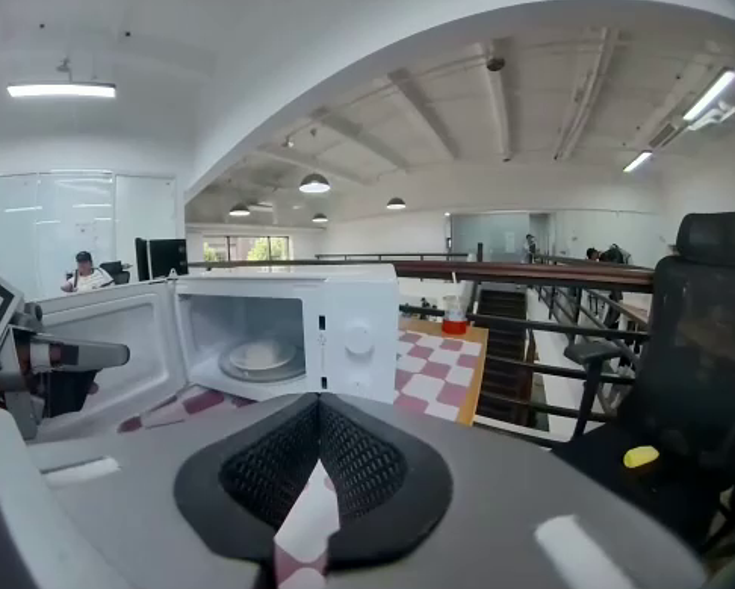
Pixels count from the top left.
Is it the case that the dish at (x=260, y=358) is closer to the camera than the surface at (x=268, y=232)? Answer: Yes.
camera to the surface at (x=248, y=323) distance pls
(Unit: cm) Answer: 63.8 centimetres.
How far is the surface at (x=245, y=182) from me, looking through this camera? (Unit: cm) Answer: 428.7 centimetres.
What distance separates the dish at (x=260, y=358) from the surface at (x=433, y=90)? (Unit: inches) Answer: 168.7 inches.
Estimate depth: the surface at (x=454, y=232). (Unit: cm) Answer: 549.3 centimetres.
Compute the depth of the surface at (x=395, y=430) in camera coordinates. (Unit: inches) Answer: 3.0 inches.
